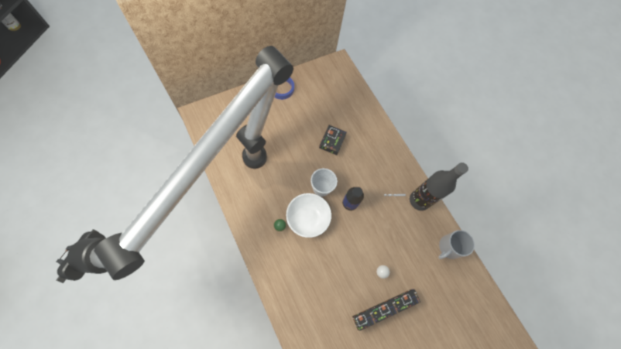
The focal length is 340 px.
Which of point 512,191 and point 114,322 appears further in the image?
point 512,191

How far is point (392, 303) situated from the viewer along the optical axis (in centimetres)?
98.8

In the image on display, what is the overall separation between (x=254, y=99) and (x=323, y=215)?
478 millimetres

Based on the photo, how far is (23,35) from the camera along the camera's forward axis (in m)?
1.988

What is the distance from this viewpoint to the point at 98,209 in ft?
5.517

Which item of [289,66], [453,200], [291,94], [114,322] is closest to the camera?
[289,66]

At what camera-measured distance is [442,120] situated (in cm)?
201.0

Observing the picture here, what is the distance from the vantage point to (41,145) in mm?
1778

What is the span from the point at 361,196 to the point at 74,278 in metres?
0.740

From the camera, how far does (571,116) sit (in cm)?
209.0

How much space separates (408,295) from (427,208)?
29.4cm

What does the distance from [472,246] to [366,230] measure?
331 millimetres

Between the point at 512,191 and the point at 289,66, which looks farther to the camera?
the point at 512,191

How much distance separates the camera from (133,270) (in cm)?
68.4

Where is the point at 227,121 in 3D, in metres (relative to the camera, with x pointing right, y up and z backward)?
(-0.179, 0.115, -0.738)

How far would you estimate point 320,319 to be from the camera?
3.265 feet

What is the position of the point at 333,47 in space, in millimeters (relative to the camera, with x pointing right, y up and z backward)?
(101, 543, -1436)
